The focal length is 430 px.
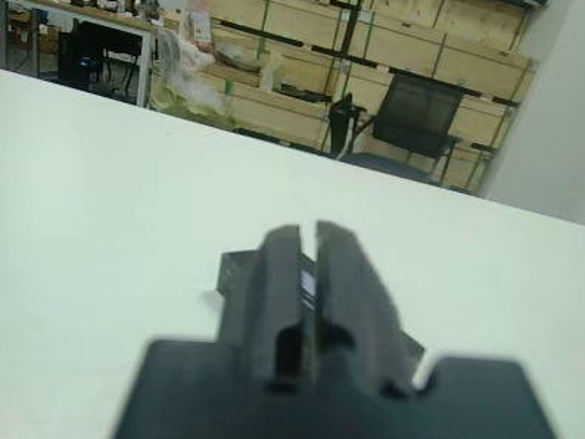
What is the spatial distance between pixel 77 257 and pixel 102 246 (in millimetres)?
21

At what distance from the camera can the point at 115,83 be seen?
3.77 metres

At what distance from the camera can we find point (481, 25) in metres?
2.88

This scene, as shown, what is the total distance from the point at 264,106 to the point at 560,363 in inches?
106.21

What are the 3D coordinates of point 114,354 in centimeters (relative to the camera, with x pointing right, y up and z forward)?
(-8.0, -6.0, 19.1)

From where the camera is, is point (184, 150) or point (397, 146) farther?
point (397, 146)

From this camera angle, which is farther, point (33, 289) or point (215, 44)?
point (215, 44)

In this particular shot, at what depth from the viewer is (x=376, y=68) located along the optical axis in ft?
9.23

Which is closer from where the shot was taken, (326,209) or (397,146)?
(326,209)

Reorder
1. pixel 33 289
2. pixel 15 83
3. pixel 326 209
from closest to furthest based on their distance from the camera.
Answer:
pixel 33 289, pixel 326 209, pixel 15 83

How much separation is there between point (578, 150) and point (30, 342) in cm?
299.9

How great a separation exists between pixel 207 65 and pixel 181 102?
46.0 cm

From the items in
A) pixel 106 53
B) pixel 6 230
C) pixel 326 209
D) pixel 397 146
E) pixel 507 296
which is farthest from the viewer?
pixel 106 53

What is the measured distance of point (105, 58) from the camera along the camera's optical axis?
146.30 inches

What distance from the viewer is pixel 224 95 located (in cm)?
263.9

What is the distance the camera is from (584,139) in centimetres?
252.7

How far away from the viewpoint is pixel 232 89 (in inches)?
110.05

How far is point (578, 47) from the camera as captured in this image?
7.860 ft

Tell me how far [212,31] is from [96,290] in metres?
3.07

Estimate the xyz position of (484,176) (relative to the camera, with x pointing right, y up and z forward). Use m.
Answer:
(1.284, 0.289, 2.926)

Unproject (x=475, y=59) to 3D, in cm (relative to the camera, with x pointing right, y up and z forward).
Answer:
(111.5, 96.8, 274.1)

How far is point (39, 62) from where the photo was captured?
381.4 cm

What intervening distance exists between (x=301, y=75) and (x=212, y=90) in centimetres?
75.4
